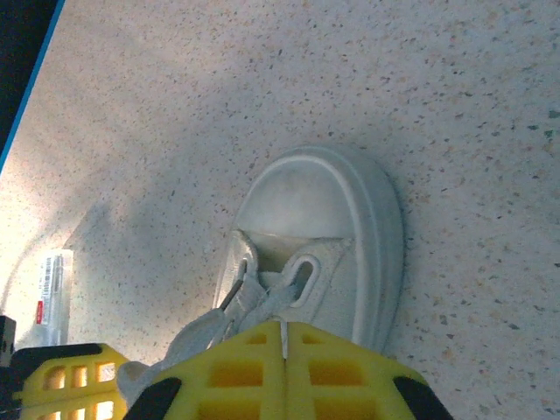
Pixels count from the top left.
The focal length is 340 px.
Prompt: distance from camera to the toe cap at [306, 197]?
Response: Approximately 157 mm

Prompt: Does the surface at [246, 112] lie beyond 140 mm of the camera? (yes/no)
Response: Yes

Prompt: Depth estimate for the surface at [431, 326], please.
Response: Approximately 167 mm

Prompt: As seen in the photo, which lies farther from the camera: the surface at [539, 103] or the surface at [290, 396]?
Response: The surface at [539, 103]

